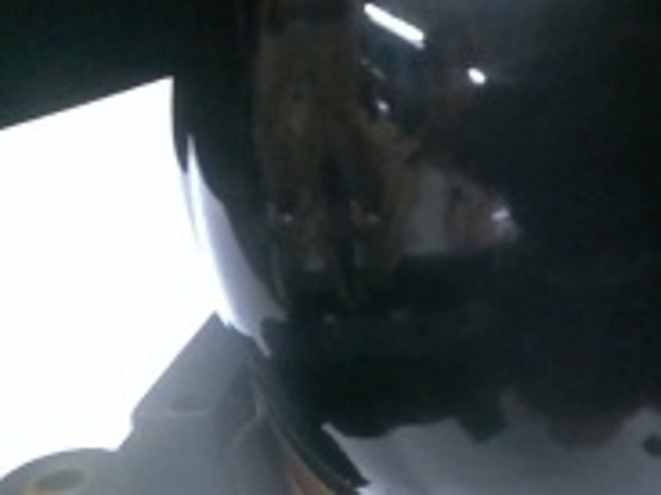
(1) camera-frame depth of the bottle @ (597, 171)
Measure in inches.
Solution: The depth is 1.6 in.
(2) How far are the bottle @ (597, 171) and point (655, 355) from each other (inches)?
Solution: Best guess: 0.5 in.
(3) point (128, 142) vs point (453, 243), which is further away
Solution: I think point (128, 142).
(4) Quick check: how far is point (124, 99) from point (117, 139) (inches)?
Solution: About 1.9 in.
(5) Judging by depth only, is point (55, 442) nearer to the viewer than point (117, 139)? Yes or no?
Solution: yes
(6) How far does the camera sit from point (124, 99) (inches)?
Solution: Depth: 18.4 in.
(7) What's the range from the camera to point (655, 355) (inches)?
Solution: It's 1.8 in away.
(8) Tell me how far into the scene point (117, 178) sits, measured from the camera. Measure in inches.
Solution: 15.3 in.
